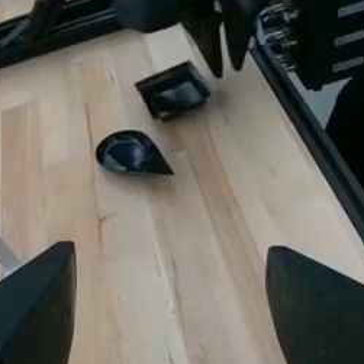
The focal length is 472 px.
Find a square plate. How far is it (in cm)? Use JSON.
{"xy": [175, 93], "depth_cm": 45.7}
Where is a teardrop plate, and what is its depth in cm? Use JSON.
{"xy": [132, 154], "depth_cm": 41.8}
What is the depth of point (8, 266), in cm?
38.0
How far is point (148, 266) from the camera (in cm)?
36.0
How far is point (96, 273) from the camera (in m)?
0.37
